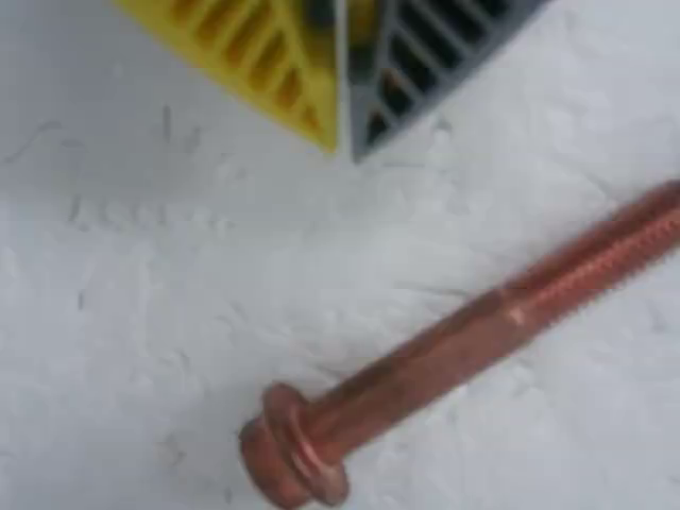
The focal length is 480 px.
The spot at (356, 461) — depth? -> The image puts the spot at (356, 461) at a depth of 14.1 centimetres.
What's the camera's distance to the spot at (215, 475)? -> From the look of it, the spot at (215, 475) is 14.1 centimetres from the camera.
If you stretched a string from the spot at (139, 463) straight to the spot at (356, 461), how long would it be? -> The spot at (356, 461) lies at a distance from the spot at (139, 463) of about 6.3 centimetres.
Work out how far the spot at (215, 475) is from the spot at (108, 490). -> From the spot at (215, 475) to the spot at (108, 490) it is 3.1 centimetres.
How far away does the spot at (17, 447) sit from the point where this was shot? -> Seen from the camera, the spot at (17, 447) lies at a depth of 14.3 centimetres.
